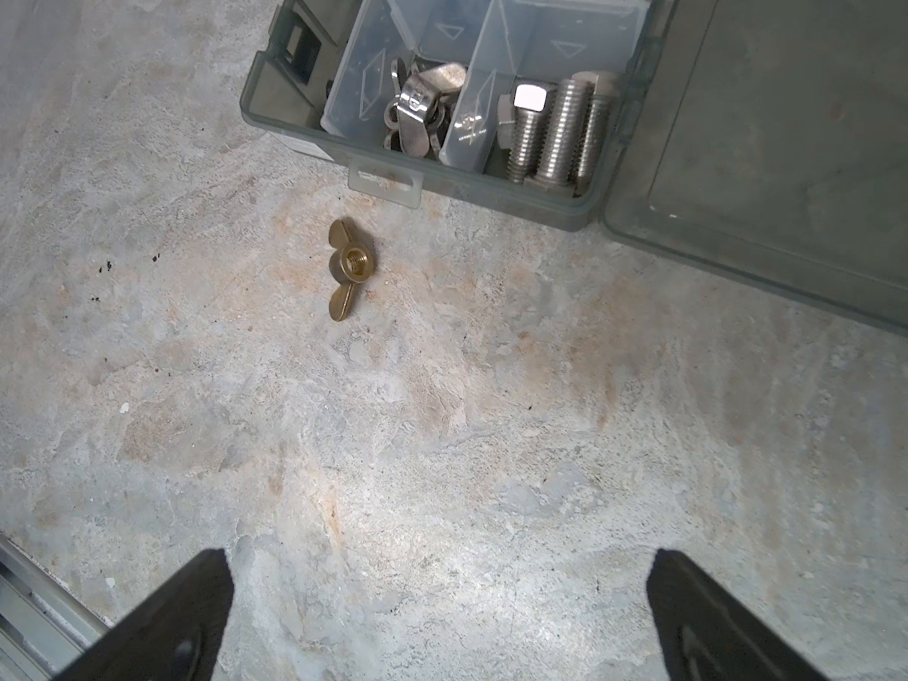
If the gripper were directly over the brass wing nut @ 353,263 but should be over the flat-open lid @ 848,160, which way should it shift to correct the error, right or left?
Right.
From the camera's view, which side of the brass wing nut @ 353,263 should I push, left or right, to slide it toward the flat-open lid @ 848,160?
Left.
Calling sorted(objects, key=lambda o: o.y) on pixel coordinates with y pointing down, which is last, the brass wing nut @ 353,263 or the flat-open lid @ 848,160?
The brass wing nut.
